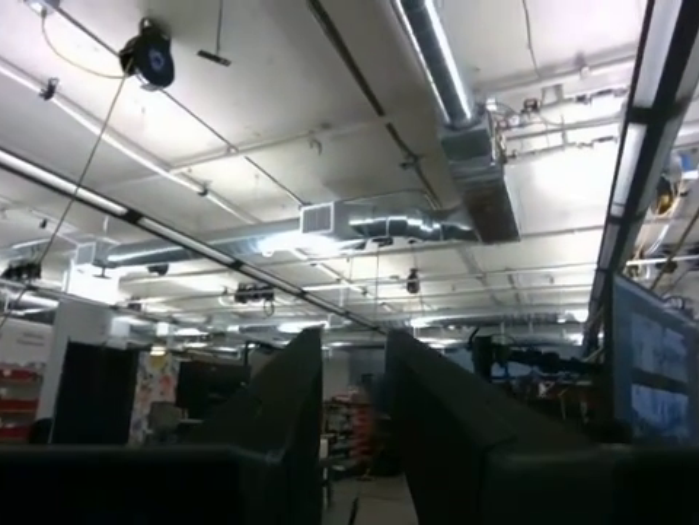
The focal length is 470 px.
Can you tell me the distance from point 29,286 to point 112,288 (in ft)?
2.480

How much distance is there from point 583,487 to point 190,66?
262.3cm

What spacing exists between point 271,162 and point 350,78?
2.892ft

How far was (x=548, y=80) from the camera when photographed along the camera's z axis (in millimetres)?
2430

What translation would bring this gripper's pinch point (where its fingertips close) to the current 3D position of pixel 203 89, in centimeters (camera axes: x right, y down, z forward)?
(-78.6, -94.4, 236.2)

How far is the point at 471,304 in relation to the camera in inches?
202.82

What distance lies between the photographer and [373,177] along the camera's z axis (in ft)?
10.761

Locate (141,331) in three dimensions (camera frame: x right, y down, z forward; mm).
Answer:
(-2177, 725, 4776)

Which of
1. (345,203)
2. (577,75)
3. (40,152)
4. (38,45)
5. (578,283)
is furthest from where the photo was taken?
(578,283)

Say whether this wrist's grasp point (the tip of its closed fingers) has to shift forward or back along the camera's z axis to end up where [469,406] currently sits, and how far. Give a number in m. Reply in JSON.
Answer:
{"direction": "back", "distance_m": 0.039}

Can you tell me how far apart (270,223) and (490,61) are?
2066 millimetres

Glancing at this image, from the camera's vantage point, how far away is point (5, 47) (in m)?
2.129

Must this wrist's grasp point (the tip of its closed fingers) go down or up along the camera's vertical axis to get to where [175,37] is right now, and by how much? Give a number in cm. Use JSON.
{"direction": "up", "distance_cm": 107.4}

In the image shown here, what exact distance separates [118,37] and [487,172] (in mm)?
2006

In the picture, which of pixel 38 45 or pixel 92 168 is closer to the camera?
pixel 38 45

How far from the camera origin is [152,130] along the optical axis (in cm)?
274.9

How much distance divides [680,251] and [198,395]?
169.12 inches

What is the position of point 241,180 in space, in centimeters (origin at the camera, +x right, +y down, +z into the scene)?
(-76.0, -57.3, 324.7)

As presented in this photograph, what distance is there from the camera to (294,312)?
5.023 m

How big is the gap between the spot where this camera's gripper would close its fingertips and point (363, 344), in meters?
4.899

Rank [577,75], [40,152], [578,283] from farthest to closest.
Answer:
[578,283] → [40,152] → [577,75]

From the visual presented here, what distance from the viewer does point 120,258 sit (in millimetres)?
4096

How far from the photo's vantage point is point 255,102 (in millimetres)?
2583

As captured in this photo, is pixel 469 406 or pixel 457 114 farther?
pixel 457 114

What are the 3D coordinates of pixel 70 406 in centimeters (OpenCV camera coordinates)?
(-259.6, 133.7, 416.4)

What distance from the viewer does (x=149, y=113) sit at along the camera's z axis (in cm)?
260.3

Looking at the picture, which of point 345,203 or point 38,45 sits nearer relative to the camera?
point 38,45
